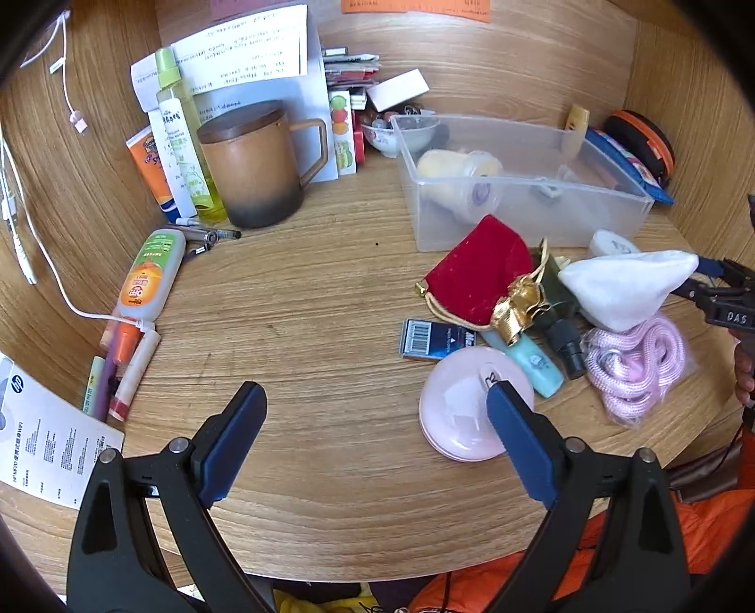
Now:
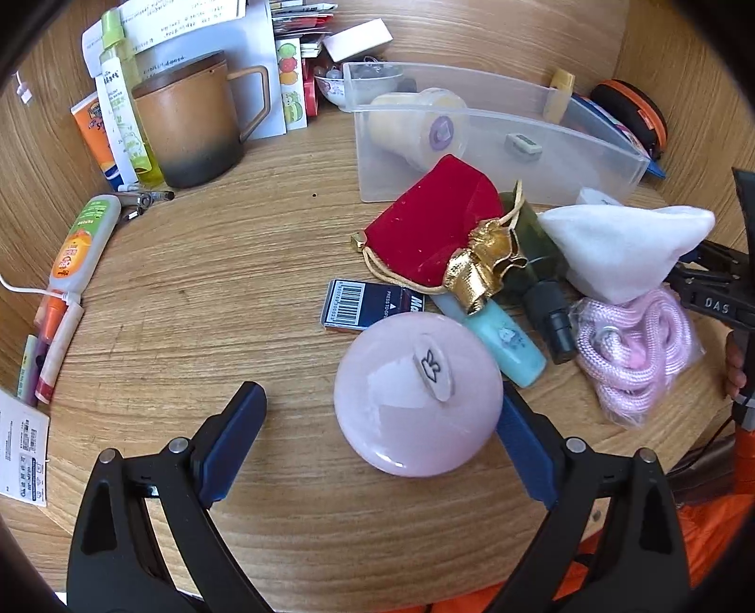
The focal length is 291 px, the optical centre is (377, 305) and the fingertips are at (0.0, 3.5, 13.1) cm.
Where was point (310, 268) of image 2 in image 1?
[384, 309]
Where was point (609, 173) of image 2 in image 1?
[620, 210]
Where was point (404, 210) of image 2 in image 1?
[456, 262]
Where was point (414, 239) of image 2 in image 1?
[465, 287]
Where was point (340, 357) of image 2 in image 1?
[418, 379]
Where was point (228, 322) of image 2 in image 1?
[319, 353]
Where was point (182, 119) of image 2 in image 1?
[251, 168]
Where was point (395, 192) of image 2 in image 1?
[446, 243]
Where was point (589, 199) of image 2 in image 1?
[601, 242]
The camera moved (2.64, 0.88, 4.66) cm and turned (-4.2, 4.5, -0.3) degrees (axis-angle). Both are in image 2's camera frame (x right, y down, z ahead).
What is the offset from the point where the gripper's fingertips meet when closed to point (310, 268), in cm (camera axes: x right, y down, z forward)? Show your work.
Match in image 1: (384, 309)
Lens distortion: small
Without the rotation = (384, 309) rotated by (4.2, -4.5, 0.3) degrees = (361, 288)
Shift in x = 361 − 310 = 51 px
Pixels from centre = 361 − 377 = -16 px
Depth = (focal length × move right − pixels from centre × move ahead) / shift = (291 × 2.64 − (-16) × 4.66) / 51 = (768.24 − (-74.56)) / 51 = 842.8 / 51 = 16.5 cm
Right of the camera = (x − centre x) × depth / focal length = (310 − 377) × 16.5 / 291 = -3.8 cm
Down from the camera = (y − centre y) × depth / focal length = (268 − 305) × 16.5 / 291 = -2.1 cm
From the fingertips = (right, down, depth) − fingertips = (-3.8, -2.1, 16.5) − (0.0, 3.5, 13.1) = (-3.8, -5.6, 3.4) cm
Would closing now pinch that exact spot? no
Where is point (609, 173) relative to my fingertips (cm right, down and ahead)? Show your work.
Match in image 1: (620, 210)
Lens distortion: too large to triangulate
Depth by eye ≈ 16.4 cm
Right of the camera ≈ 19.3 cm
Down from the camera ≈ -11.0 cm
From the fingertips = (right, down, depth) − fingertips = (19.3, -11.0, 16.4) − (0.0, 3.5, 13.1) = (19.3, -14.5, 3.3) cm
Would closing now pinch that exact spot? no
